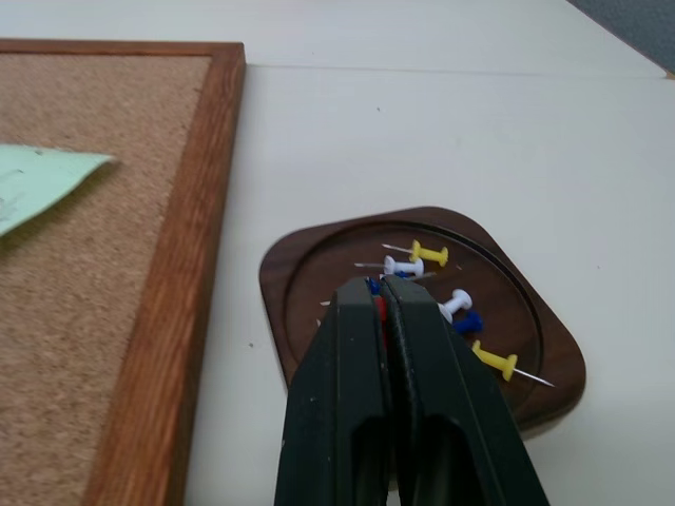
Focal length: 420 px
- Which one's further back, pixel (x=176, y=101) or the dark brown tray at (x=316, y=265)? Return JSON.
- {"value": "pixel (x=176, y=101)"}
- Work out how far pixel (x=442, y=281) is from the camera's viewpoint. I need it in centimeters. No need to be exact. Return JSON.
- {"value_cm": 14}
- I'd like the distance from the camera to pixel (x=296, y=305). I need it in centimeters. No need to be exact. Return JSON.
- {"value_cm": 13}
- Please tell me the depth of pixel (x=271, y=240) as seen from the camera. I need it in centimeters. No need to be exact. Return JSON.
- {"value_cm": 16}
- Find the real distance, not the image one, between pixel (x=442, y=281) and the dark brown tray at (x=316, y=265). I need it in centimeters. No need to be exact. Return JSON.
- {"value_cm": 4}
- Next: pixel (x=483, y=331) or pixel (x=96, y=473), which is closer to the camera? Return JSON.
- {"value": "pixel (x=96, y=473)"}
